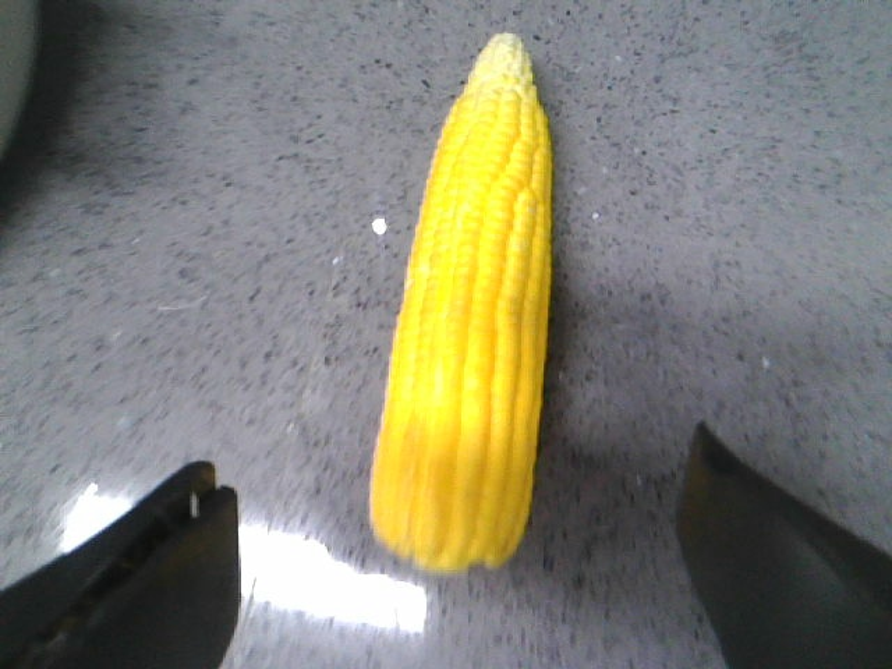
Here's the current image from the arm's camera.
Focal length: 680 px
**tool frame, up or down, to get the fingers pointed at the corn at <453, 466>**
Shift down.

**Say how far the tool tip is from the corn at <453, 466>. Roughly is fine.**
9 cm away.

